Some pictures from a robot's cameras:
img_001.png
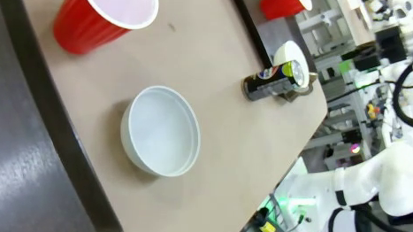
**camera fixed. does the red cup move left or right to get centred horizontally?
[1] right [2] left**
1

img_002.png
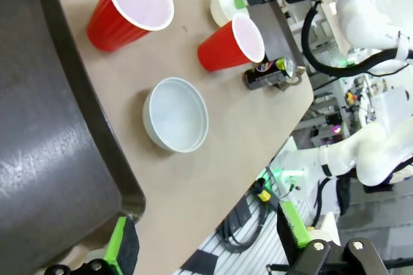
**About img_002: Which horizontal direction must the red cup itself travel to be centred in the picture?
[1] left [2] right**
2

